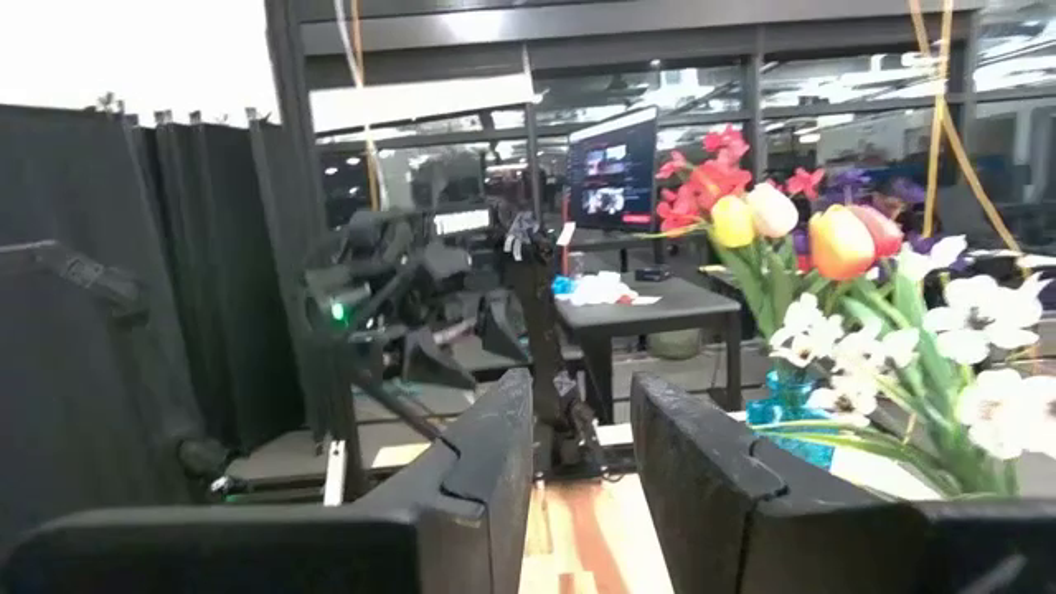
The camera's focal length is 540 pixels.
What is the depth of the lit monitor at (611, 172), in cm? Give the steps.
Physical size ≈ 29.3 cm
Opposite edges: (609, 227), (613, 122)
Size in pixels = √((613 - 609)² + (227 - 122)²) = 105 px
Depth = focal length × physical size / size in pixels = 540 × 29.3 / 105 = 150.7 cm
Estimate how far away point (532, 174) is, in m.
3.50
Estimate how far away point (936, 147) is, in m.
3.60
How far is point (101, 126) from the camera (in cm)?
204.6
